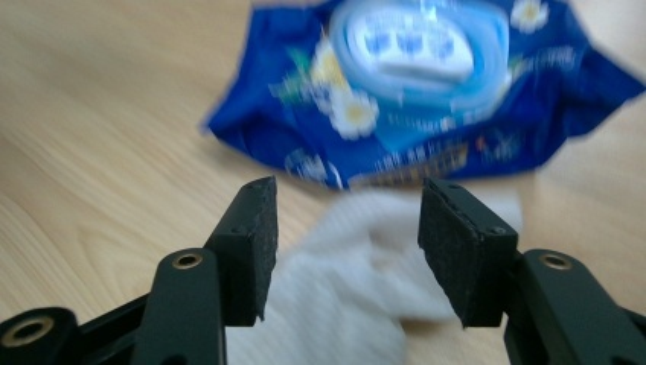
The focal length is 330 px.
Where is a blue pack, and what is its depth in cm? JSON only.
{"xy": [412, 92], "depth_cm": 17.2}
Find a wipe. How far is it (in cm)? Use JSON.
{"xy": [358, 303], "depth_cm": 13.8}
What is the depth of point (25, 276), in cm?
14.8
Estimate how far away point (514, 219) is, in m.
0.16
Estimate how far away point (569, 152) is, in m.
0.19
